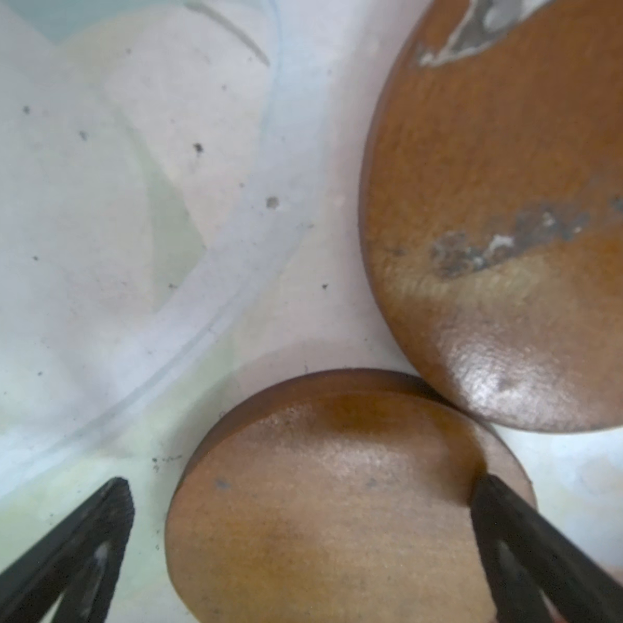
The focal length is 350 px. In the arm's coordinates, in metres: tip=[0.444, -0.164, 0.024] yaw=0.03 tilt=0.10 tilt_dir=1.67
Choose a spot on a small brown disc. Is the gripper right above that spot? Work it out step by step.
Small brown disc: pixel (321, 526)
Where the gripper would land: (306, 495)
Error right in the picture ≈ 0.005 m
Error up in the picture ≈ -0.012 m
Picture right, in the arm's axes = (cos(yaw), sin(yaw)) = (cos(0.03), sin(0.03)) = (1.000, 0.030)
Picture up, in the arm's axes = (-sin(yaw), cos(yaw)) = (-0.030, 1.000)
Move = error right × picture right + error up × picture up = 0.005 × (1.000, 0.030) + (-0.012) × (-0.030, 1.000) = (0.005, -0.012) m
Goal = tip + move = (0.444, -0.164) + (0.005, -0.012) = (0.449, -0.176) m
Distance to move = √(0.005² + (-0.012)²) = 0.013 m
Lined up (within 0.02 m)? 0.013 < 0.02, so yes
